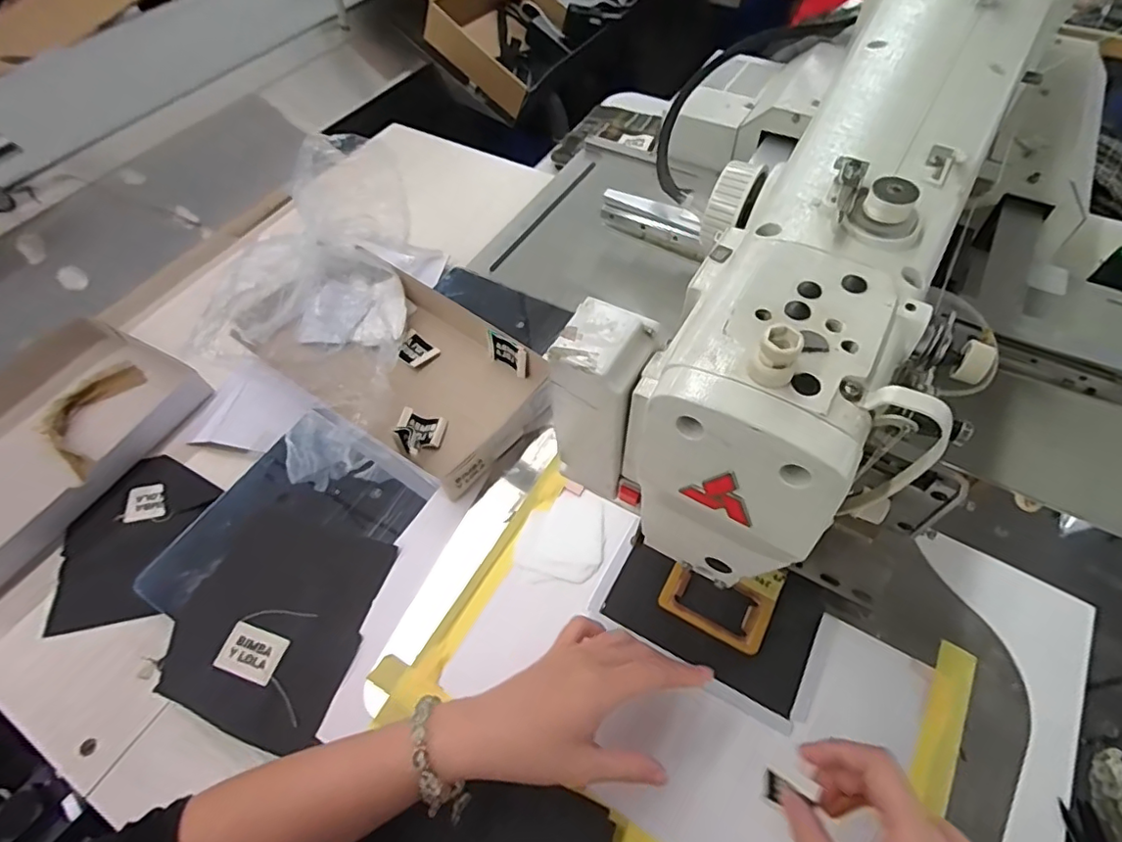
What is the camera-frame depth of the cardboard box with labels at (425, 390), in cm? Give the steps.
Edge pixels: (245, 343), (458, 498)
Physical size parallel to the image plane ≈ 26.5 cm
Size in the image = √((458 − 245)² + (498 − 343)²) = 263 px
Focal length ≈ 570 px
Depth = focal length × physical size ÷ size in the image = 570 × 26.5 ÷ 263 = 57.4 cm
